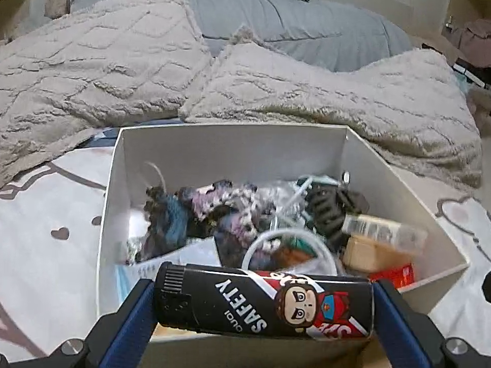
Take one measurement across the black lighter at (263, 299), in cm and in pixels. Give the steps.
Physical span ≈ 2.3 cm
Edges: (261, 337), (266, 272)
Span in pixels = √((266 − 261)² + (337 − 272)²) = 65 px
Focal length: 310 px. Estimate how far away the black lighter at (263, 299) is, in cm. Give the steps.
Depth = focal length × physical span / span in pixels = 310 × 2.3 / 65 = 11.0 cm
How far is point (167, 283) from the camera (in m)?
0.106
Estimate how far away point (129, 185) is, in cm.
37.0
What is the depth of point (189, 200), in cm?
30.0
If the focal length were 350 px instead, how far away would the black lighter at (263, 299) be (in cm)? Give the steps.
Depth = focal length × physical span / span in pixels = 350 × 2.3 / 65 = 12.4 cm
